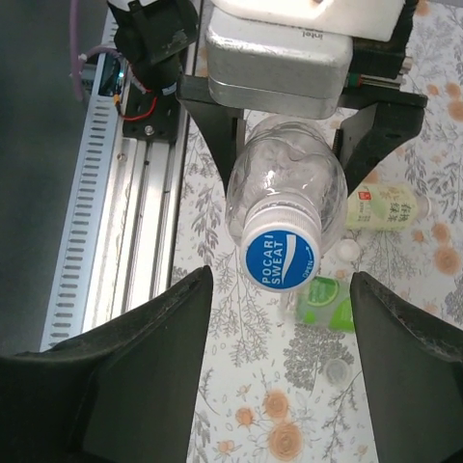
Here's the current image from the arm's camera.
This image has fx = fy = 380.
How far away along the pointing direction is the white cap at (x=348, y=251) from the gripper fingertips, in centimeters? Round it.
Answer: Projected onto the approach axis, the distance from the fingertips to the white cap at (x=348, y=251) comes to 23cm.
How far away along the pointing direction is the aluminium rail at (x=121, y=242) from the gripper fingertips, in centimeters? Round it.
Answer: Projected onto the approach axis, the distance from the fingertips to the aluminium rail at (x=121, y=242) comes to 21cm.
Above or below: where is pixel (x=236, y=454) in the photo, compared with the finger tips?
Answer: In the photo, pixel (x=236, y=454) is below the finger tips.
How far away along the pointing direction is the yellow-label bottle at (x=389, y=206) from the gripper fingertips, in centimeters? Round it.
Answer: Projected onto the approach axis, the distance from the fingertips to the yellow-label bottle at (x=389, y=206) comes to 26cm.
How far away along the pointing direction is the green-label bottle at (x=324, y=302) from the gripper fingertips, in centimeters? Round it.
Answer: Projected onto the approach axis, the distance from the fingertips to the green-label bottle at (x=324, y=302) comes to 14cm.
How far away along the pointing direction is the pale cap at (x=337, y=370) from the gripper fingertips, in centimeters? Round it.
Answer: Projected onto the approach axis, the distance from the fingertips to the pale cap at (x=337, y=370) comes to 9cm.
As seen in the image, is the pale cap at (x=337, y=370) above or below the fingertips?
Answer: In the image, the pale cap at (x=337, y=370) is below the fingertips.
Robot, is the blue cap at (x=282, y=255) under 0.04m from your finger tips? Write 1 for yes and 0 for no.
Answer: 1
